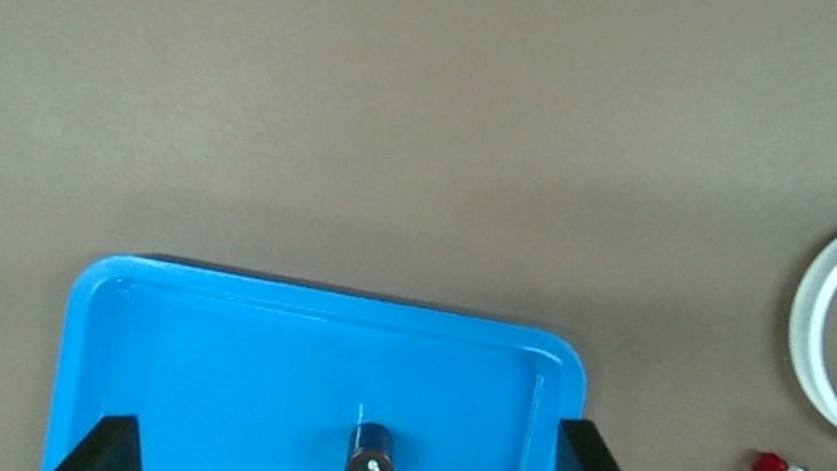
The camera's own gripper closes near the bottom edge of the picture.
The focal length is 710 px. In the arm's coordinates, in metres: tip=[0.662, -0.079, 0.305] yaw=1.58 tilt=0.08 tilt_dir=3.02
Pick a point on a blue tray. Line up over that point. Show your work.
Blue tray: at (247, 375)
Where the gripper would land: (373, 280)
Error right in the picture ≈ -0.087 m
Error up in the picture ≈ -0.062 m
Picture right, in the arm's axes = (cos(yaw), sin(yaw)) = (cos(1.58), sin(1.58)) = (-0.009, 1.000)
Picture up, in the arm's axes = (-sin(yaw), cos(yaw)) = (-1.000, -0.009)
Move = error right · picture right + error up · picture up = -0.087 · (-0.009, 1.000) + (-0.062) · (-1.000, -0.009) = (0.063, -0.086) m
Goal = tip + move = (0.662, -0.079) + (0.063, -0.086) = (0.725, -0.165) m
Length of the move = √(0.063² + (-0.086)²) = 0.107 m
Lined up already (within 0.02 m)? 0.107 ≥ 0.02, so no
